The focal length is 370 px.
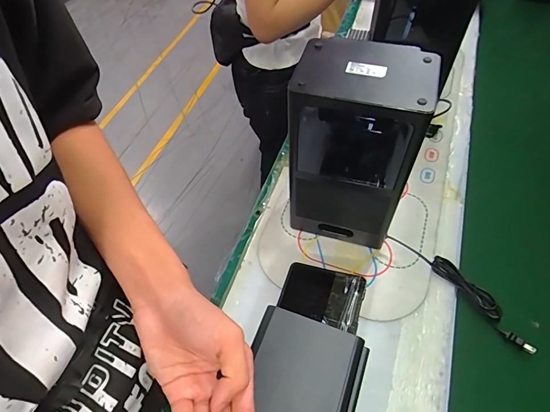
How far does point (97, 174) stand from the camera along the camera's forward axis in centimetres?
33.6

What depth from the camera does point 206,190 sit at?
6.485ft

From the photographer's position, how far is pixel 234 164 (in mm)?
1919

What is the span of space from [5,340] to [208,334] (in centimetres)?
13.0

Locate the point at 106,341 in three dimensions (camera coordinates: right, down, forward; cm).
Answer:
(-15.5, 12.5, 34.5)

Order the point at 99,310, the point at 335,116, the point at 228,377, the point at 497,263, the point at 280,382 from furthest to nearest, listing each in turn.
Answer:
the point at 497,263 > the point at 335,116 > the point at 280,382 > the point at 99,310 > the point at 228,377

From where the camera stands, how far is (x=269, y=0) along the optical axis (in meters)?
0.70

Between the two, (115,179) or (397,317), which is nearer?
(115,179)

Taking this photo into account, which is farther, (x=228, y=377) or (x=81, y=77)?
(x=81, y=77)

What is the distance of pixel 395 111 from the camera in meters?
0.48

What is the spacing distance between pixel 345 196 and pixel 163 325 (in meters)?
0.41

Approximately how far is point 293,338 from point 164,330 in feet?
0.69

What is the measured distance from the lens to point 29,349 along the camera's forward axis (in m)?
0.24

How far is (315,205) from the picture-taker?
0.69 metres

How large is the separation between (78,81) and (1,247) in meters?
0.17

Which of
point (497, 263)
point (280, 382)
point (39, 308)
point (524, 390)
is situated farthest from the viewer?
point (497, 263)

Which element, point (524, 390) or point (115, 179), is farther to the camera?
point (524, 390)

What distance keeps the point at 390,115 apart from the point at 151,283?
35.8 centimetres

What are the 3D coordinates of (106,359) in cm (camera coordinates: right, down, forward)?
(-15.2, 13.9, 33.7)

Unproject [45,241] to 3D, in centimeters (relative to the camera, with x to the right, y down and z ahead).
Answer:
(-15.7, 2.4, 25.5)

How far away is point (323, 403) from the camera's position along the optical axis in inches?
17.10

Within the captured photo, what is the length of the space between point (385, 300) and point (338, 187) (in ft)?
0.78

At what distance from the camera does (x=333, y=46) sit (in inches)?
22.09
